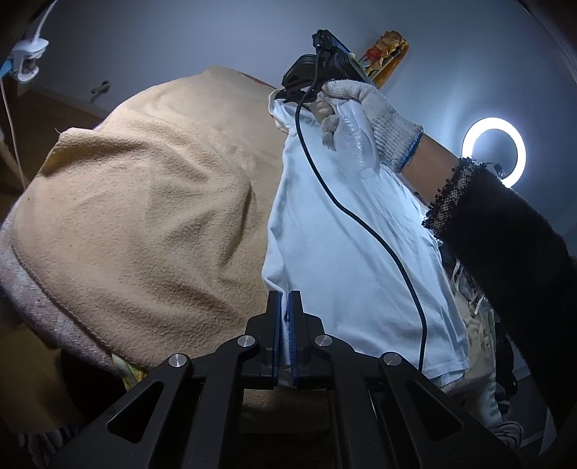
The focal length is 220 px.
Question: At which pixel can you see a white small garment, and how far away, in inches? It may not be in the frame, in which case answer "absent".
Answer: (346, 253), 8 in

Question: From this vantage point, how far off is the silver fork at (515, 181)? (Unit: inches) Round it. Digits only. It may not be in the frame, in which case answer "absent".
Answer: absent

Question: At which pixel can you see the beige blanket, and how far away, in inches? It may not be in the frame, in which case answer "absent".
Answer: (151, 217), 5 in

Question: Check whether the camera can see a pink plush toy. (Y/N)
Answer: N.

